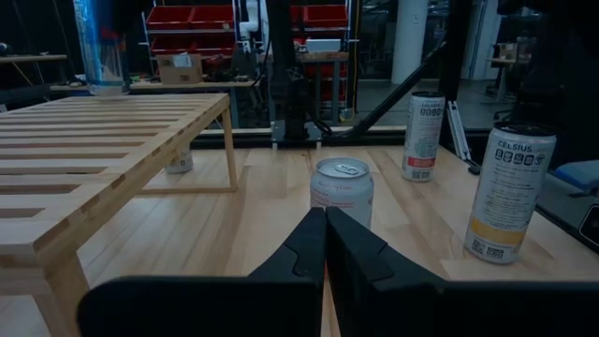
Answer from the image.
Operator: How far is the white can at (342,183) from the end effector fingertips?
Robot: 178 millimeters
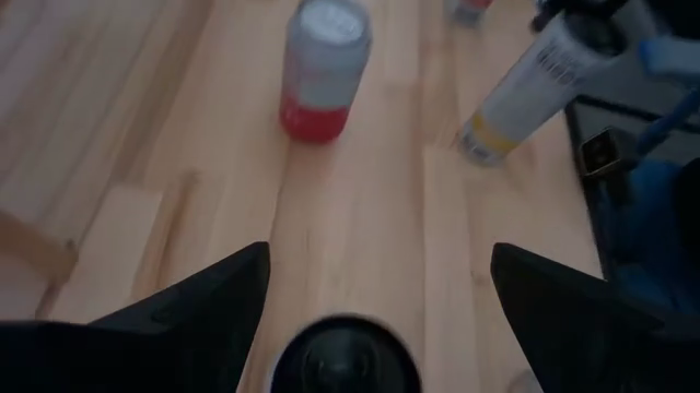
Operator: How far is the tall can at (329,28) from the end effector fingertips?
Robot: 195 millimeters
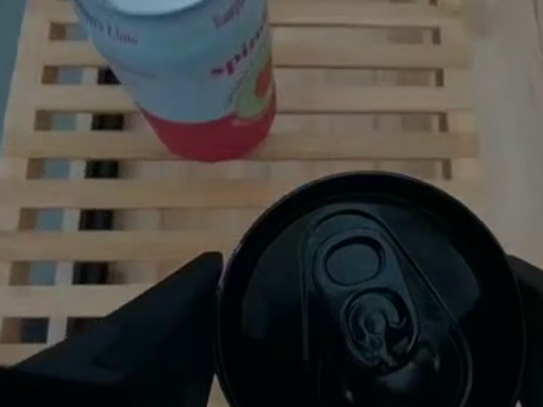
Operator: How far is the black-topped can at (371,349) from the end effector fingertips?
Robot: 26 millimeters
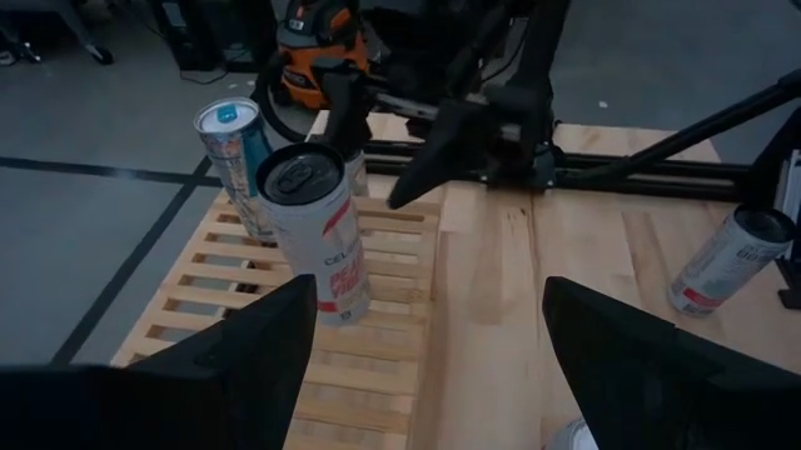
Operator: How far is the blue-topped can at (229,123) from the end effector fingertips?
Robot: 278 millimeters
